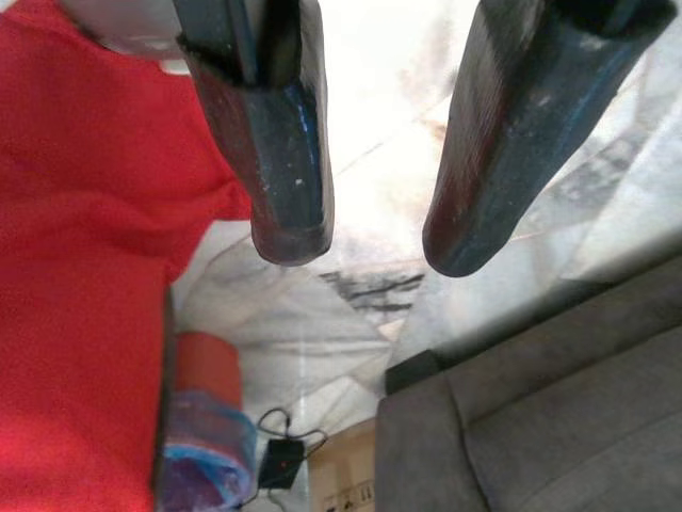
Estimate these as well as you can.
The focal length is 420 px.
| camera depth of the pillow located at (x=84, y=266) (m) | 0.363 |
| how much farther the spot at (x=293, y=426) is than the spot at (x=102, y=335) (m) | 0.745 |
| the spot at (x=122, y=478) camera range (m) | 0.313 |
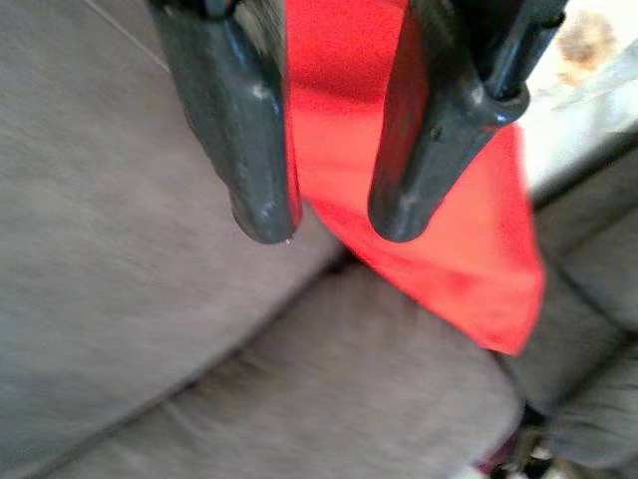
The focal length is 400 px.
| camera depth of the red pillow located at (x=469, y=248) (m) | 0.226 |
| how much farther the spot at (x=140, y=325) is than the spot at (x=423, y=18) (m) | 0.224 |
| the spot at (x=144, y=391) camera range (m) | 0.359 |
